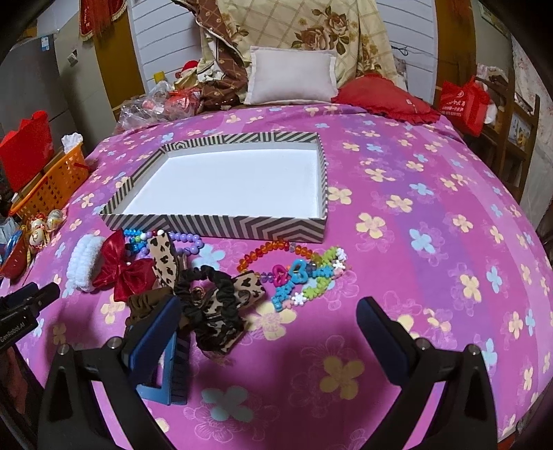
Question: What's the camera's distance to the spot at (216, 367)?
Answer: 5.8 inches

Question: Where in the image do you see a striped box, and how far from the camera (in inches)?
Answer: (221, 227), 8.8 inches

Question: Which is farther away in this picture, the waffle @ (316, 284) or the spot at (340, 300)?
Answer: I can't find the waffle in this picture.

